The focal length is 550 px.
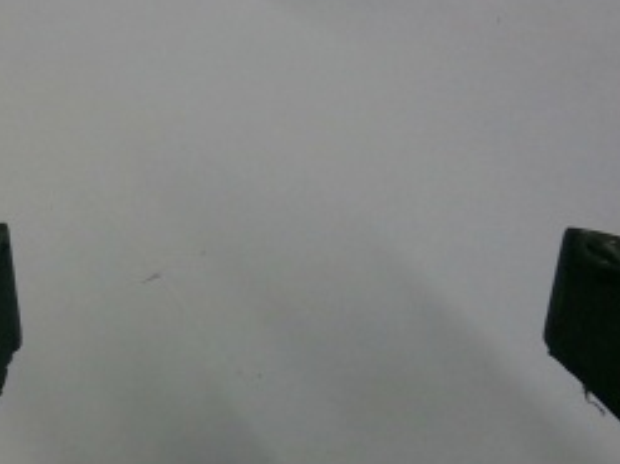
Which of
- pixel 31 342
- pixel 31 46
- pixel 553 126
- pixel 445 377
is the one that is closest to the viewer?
pixel 31 342

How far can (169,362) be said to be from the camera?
6.39 inches

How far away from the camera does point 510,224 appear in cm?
21.5

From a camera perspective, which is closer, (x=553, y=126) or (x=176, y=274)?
(x=176, y=274)

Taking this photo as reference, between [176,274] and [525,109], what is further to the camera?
[525,109]

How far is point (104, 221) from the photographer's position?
0.182 m

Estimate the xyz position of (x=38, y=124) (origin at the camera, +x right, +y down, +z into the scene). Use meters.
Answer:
(-0.105, -0.042, 0.199)

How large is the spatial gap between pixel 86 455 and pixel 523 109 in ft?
0.717

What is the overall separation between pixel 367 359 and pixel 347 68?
0.433 ft

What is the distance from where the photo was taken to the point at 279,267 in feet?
0.613

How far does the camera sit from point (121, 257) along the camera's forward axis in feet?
0.581

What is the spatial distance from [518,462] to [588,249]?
10.7cm

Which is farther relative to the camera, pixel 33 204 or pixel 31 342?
pixel 33 204

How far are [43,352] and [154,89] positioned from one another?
11.6cm

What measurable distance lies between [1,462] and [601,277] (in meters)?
0.147

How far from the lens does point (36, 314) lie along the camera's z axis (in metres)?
0.161

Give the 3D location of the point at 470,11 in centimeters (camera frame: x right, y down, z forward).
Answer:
(7.9, -11.1, 28.2)

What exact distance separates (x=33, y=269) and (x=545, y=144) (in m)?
0.206

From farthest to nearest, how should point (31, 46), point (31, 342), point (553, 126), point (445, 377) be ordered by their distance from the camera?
point (553, 126) > point (31, 46) > point (445, 377) > point (31, 342)

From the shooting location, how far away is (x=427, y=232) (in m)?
0.206

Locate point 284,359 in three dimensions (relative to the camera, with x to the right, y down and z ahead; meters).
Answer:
(-0.008, 0.039, 0.170)

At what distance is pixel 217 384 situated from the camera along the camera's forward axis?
0.162m

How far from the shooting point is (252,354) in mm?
169
